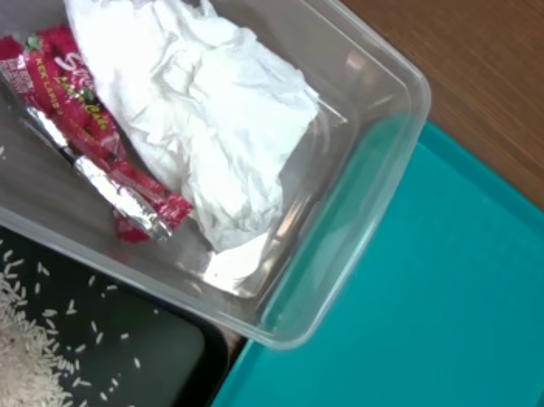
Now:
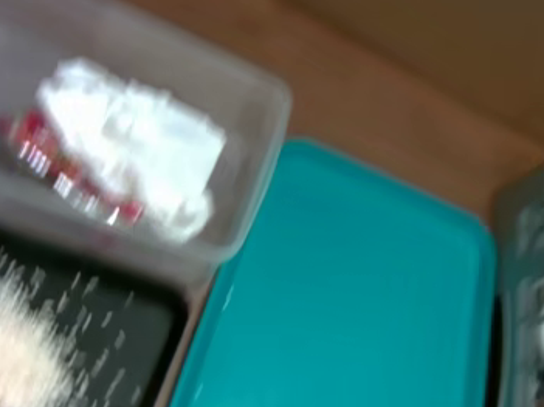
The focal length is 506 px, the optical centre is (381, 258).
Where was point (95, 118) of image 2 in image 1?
[146, 54]
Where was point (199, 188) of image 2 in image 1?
[271, 178]
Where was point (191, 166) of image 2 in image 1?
[267, 141]
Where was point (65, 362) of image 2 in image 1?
[64, 391]
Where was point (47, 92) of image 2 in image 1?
[76, 6]
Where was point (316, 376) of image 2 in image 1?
out of view
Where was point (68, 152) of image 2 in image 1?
[99, 101]
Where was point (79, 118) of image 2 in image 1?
[123, 50]
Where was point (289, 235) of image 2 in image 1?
[370, 248]
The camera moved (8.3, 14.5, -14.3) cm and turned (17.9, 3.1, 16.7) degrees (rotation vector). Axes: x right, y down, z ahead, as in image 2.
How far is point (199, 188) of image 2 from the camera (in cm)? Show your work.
Match in image 1: (271, 178)
Lens distortion: small
Corrected for the turn = (271, 178) rotated by (-17.9, -3.1, -16.7) degrees = (245, 375)
Shift in y = 375 - 188 = 187 px
Pixels from centre = 375 - 258 = 117 px
Depth = (focal length · move down - pixels from centre · move ahead) / shift = (506 · 14.5 - 117 · (-14.3)) / 187 = (7337 - (-1673.1)) / 187 = 9010.1 / 187 = 48.2 cm
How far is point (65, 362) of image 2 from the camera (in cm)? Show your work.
Match in image 1: (64, 391)
Lens distortion: small
Corrected for the turn = (64, 391) rotated by (-17.9, -3.1, -16.7) degrees = (50, 708)
Shift in y = 708 - 362 = 346 px
Pixels from centre = 708 - 258 = 450 px
Depth = (focal length · move down - pixels from centre · move ahead) / shift = (506 · 14.5 - 450 · (-14.3)) / 346 = (7337 - (-6435)) / 346 = 13772 / 346 = 39.8 cm
